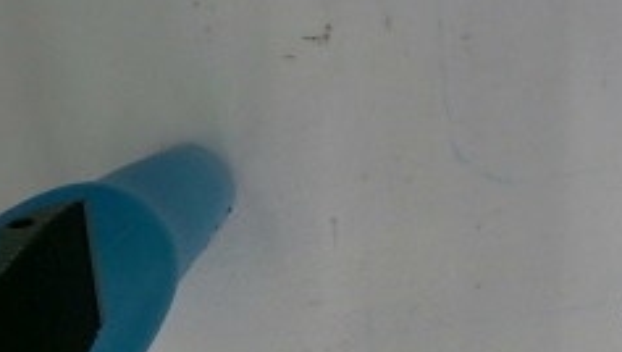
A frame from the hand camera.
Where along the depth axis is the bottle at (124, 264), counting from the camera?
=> The estimated depth of the bottle at (124, 264) from the camera is 13 centimeters.
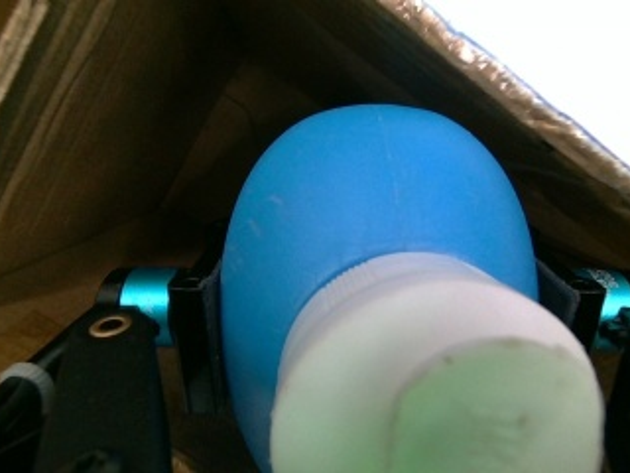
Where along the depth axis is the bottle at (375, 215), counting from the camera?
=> The estimated depth of the bottle at (375, 215) from the camera is 7 centimeters.
